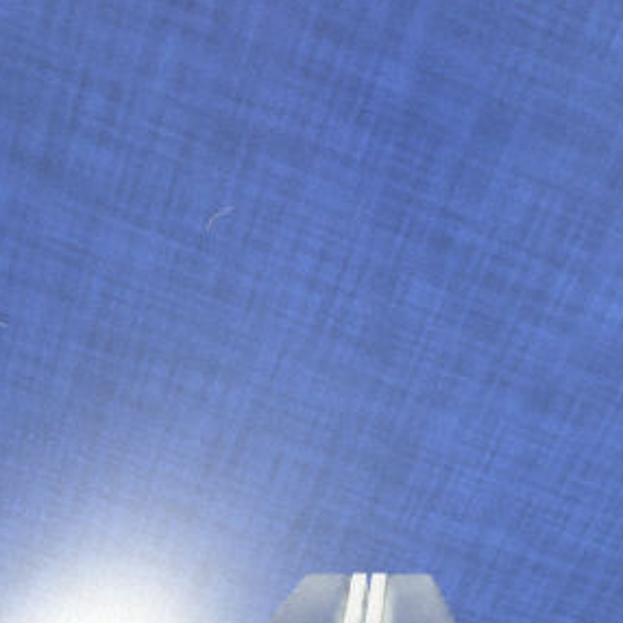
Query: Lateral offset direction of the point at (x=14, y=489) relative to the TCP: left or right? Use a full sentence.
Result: To reach the point at (x=14, y=489), the hand has to go left.
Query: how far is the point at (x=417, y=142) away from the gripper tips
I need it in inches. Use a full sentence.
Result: Measured at the fingertips, my distance to the point at (x=417, y=142) is 5 inches.
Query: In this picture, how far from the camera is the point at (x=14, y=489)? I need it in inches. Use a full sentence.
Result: In camera coordinates, the point at (x=14, y=489) has a depth of 9 inches.
